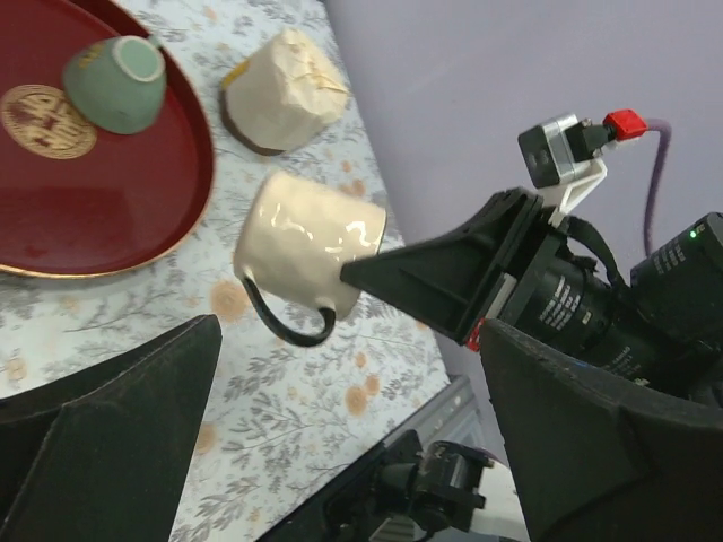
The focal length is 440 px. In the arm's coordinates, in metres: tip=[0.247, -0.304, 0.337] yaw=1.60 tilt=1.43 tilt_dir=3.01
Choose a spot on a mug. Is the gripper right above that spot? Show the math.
Mug: at (305, 238)
Where the gripper would land: (42, 422)
Error right in the image ≈ 0.054 m
Error up in the image ≈ 0.097 m
Image right, in the arm's axes = (cos(yaw), sin(yaw)) = (cos(1.60), sin(1.60)) = (-0.029, 1.000)
Image up, in the arm's axes = (-sin(yaw), cos(yaw)) = (-1.000, -0.029)
Move = error right * image right + error up * image up = 0.054 * (-0.029, 1.000) + 0.097 * (-1.000, -0.029) = (-0.099, 0.051) m
New position = tip + move = (0.247, -0.304) + (-0.099, 0.051) = (0.148, -0.253) m
Length of the move = sqrt((-0.099)^2 + 0.051^2) = 0.111 m
Lined up (within 0.02 m)? 0.111 >= 0.02, so no
